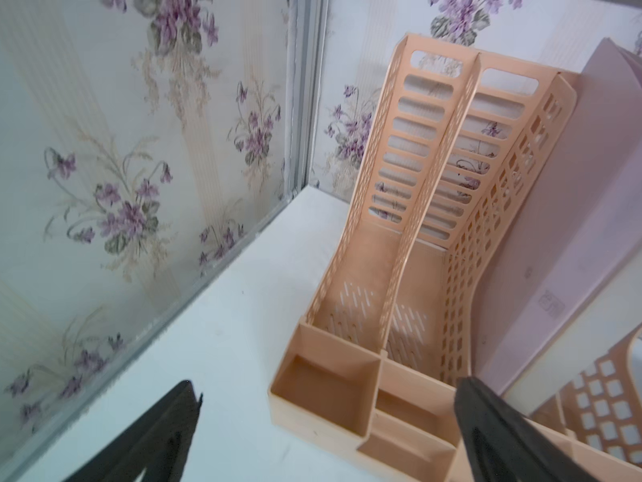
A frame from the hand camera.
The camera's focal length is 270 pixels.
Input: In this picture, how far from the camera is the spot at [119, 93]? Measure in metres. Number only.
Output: 0.239
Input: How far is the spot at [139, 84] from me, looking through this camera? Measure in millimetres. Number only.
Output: 250
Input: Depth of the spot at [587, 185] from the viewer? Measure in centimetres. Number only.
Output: 15.8
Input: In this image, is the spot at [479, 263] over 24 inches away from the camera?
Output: nope
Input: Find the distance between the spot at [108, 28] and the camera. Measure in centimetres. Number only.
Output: 21.4
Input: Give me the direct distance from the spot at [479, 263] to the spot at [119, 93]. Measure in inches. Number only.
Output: 15.5
